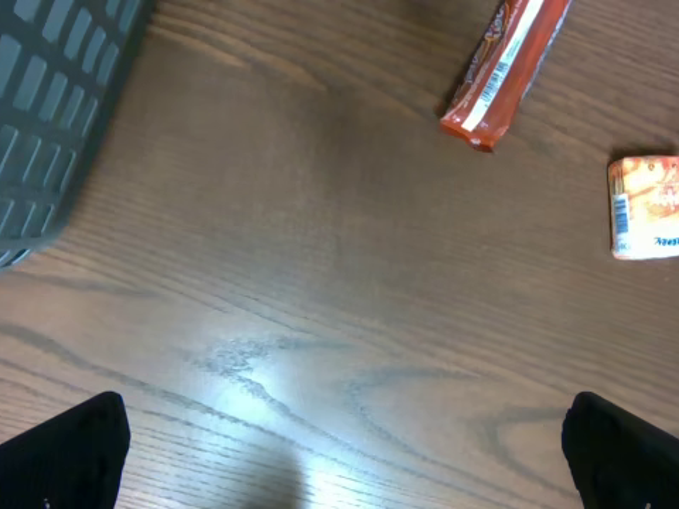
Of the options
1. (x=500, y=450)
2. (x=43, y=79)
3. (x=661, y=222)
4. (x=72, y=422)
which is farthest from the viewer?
(x=500, y=450)

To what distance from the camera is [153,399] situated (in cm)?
34.7

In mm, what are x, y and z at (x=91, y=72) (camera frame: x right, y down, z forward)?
(-148, -108, 272)

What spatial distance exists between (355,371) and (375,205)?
0.128 meters

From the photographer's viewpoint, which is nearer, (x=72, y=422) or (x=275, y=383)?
(x=72, y=422)

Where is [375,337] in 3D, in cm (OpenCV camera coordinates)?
(2.8, 6.4, 35.4)

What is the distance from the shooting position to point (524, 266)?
35.9 cm

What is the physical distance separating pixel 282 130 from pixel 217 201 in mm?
72

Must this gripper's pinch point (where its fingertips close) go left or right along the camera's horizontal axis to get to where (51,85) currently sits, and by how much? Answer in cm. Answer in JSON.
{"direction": "left", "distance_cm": 14.9}

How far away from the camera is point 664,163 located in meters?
0.333

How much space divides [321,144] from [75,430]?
11.59 inches

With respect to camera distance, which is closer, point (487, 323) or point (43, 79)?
point (43, 79)

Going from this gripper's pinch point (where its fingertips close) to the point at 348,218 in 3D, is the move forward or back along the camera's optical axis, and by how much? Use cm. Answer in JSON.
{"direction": "forward", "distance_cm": 25.6}

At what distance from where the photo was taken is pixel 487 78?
32.7cm

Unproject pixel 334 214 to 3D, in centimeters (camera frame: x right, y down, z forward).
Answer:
(-0.4, -3.1, 35.1)

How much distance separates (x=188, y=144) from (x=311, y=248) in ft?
0.394

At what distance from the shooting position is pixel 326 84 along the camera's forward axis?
348mm

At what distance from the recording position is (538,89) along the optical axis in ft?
1.169

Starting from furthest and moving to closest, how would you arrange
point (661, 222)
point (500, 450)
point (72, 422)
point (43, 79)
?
point (500, 450) > point (661, 222) > point (43, 79) > point (72, 422)

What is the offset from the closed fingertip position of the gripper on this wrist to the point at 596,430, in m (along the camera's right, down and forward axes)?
(0.047, -0.002, -0.012)

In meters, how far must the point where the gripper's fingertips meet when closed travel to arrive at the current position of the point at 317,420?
0.275

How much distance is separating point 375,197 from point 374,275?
5.9 centimetres

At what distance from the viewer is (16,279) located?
34.0cm

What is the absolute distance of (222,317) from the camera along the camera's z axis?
1.142 feet

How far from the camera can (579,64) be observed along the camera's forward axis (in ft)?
1.174

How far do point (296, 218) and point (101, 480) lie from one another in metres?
0.272

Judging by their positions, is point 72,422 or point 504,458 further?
point 504,458
